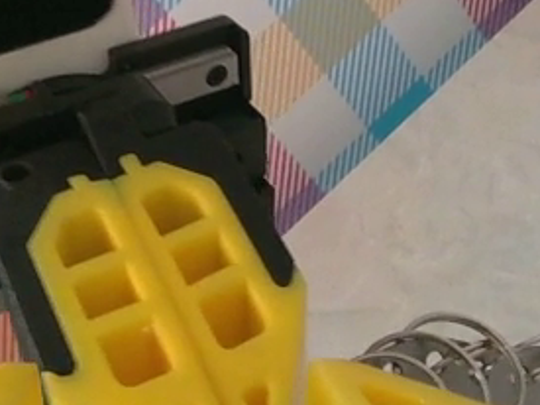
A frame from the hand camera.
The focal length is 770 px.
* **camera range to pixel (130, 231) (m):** 0.144
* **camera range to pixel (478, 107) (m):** 0.793
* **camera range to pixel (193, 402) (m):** 0.130
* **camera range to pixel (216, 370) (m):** 0.134
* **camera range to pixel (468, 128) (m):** 0.780
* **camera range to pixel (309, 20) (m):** 0.845
